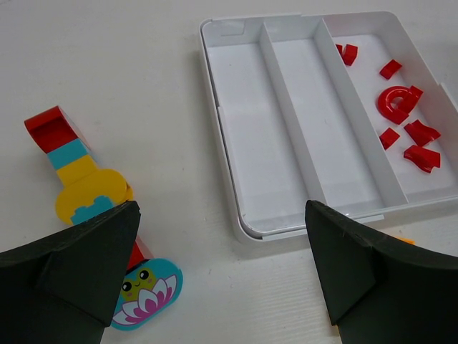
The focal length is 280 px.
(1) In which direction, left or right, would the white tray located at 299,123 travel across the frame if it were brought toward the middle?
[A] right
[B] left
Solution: [B] left
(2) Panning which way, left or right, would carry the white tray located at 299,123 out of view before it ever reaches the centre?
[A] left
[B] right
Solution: [A] left
